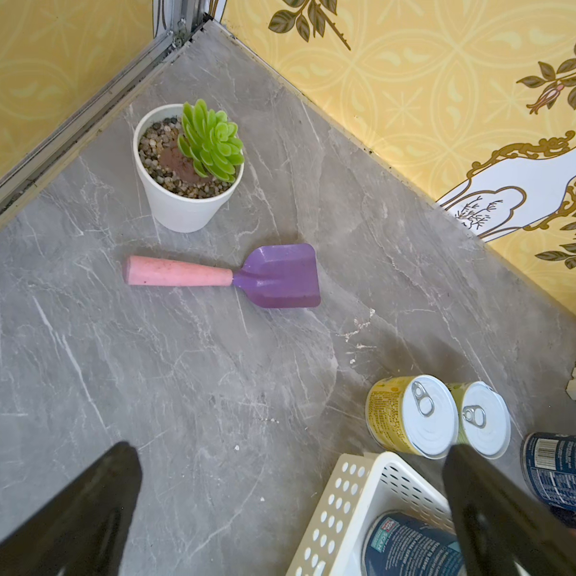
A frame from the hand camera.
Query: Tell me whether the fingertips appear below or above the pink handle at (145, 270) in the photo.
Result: The fingertips appear below the pink handle at (145, 270) in the photo.
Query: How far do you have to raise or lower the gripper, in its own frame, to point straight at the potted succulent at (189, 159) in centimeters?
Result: A correction of 4.9cm up.
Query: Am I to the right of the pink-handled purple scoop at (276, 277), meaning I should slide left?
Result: Yes
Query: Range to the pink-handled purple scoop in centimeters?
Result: The pink-handled purple scoop sits about 36.1cm away.
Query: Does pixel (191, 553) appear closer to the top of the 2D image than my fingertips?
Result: No.
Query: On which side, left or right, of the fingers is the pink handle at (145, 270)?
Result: From what I can see, left.
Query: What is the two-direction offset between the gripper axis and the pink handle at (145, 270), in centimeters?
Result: In the gripper's own frame, pointing the fingers straight at the pink handle at (145, 270) calls for a shift of 12.7cm to the left and 3.7cm down.
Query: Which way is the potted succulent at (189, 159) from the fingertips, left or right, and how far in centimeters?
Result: For the potted succulent at (189, 159): 8.3cm to the left.
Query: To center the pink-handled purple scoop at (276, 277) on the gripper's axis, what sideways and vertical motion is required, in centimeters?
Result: In gripper coordinates, pointing the fingers straight at the pink-handled purple scoop at (276, 277) calls for a shift of 1.1cm to the left and 7.3cm down.
